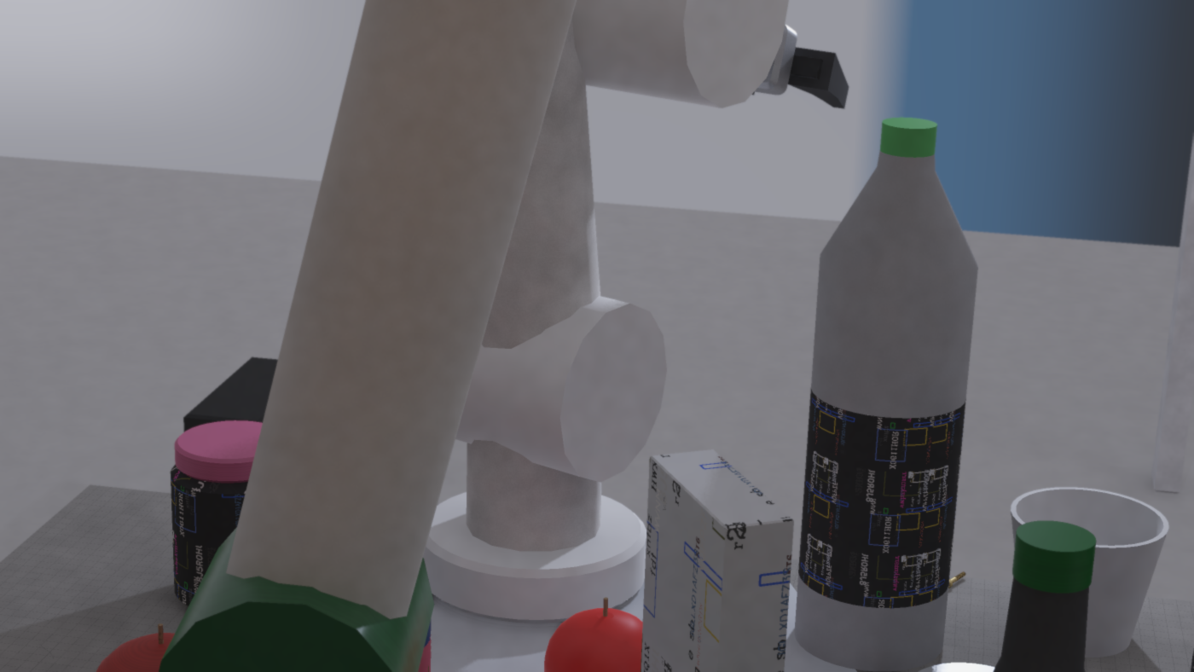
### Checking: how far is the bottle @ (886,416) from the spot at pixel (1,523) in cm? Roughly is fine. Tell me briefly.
I'd say 261cm.

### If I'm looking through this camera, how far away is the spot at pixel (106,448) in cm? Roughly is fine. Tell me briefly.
I'd estimate 378cm.

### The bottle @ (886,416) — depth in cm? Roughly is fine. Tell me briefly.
The bottle @ (886,416) sits about 112cm away.

